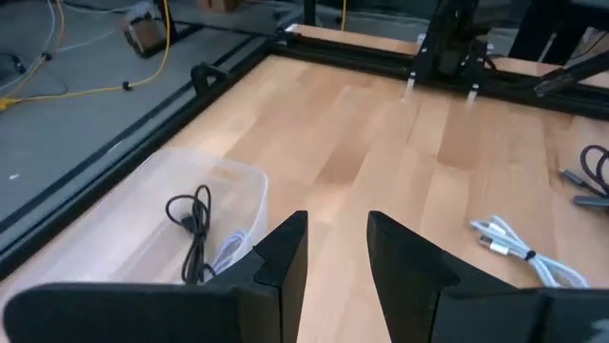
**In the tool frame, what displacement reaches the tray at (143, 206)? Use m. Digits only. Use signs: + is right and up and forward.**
[-0.226, -0.120, 0.266]

